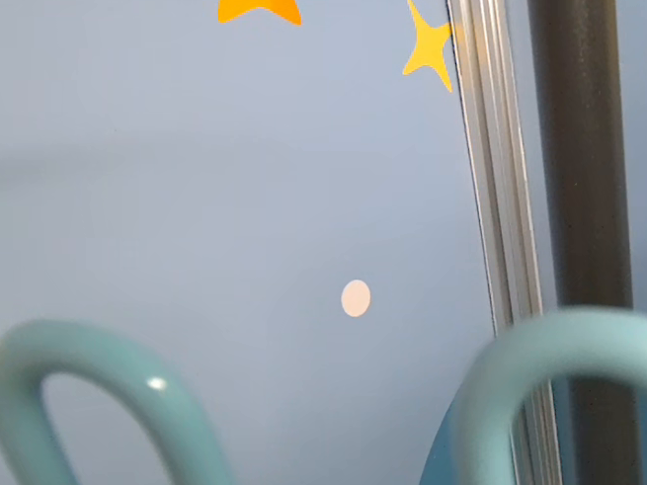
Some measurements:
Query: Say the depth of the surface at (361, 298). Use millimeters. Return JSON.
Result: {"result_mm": 462}
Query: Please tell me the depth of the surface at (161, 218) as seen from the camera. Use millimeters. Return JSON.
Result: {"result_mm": 379}
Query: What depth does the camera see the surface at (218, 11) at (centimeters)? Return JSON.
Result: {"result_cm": 39.8}
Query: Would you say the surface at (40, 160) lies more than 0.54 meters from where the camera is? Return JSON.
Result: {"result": false}
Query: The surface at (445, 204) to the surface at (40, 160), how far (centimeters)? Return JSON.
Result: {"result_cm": 26.7}
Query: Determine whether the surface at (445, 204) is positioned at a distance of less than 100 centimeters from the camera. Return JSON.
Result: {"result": true}
